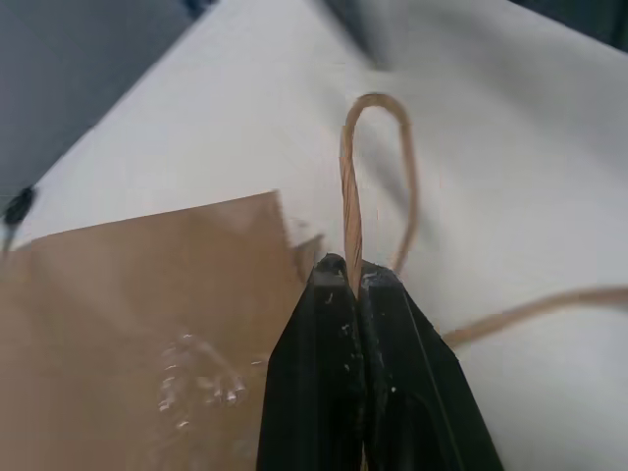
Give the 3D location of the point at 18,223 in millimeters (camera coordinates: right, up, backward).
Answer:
(-346, 18, -449)

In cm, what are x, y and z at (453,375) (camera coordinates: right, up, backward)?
(2.2, -2.2, -6.0)

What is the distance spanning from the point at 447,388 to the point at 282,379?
25 mm

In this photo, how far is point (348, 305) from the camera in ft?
0.23

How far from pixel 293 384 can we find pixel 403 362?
1.7 cm

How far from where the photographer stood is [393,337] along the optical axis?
2.52 inches

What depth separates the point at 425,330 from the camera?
6.6 cm

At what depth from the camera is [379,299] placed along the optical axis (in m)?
0.07

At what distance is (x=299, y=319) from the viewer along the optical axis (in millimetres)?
69

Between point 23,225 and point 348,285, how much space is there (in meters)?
0.49

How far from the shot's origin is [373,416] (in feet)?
0.20

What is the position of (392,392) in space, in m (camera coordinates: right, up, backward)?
(0.012, -0.023, -0.058)

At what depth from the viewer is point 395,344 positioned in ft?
0.21

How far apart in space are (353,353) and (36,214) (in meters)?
0.48

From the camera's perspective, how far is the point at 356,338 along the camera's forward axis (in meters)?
0.07

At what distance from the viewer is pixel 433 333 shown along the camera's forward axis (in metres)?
0.07
